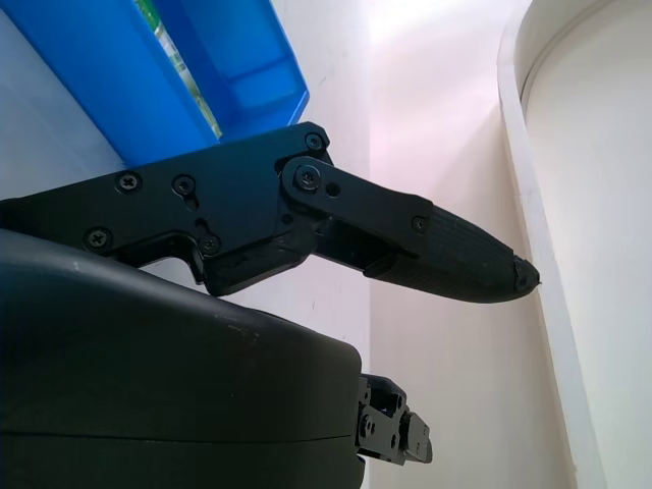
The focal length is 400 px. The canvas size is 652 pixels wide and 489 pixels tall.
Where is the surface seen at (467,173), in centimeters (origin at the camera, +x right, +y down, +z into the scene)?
(24.3, -13.1, 73.2)

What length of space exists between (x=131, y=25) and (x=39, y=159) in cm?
8.1

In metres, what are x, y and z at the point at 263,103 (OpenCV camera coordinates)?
(-0.062, -0.124, 0.348)

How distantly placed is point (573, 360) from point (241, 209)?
46.8 cm

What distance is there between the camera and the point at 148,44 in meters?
0.18

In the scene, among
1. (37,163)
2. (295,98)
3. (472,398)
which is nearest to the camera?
(37,163)

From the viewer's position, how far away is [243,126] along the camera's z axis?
0.34 meters

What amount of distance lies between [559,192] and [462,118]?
24.1cm

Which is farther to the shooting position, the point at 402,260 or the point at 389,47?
the point at 389,47

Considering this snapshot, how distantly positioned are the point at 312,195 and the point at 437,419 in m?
0.58

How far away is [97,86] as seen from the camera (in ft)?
0.68

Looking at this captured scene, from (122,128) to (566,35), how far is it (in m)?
0.84

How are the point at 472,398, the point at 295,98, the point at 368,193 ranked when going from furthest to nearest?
the point at 472,398 → the point at 295,98 → the point at 368,193

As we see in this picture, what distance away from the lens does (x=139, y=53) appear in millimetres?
188

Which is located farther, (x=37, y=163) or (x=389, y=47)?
(x=389, y=47)

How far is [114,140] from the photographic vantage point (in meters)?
0.23

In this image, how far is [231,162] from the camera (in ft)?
0.28

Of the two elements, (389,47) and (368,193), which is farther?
(389,47)

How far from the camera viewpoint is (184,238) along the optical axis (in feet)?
0.26

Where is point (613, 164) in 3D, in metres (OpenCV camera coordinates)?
(0.443, -0.129, 0.629)

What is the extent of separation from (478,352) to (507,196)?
27.6 centimetres

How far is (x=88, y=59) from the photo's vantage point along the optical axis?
19.8 cm

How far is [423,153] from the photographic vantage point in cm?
78.8
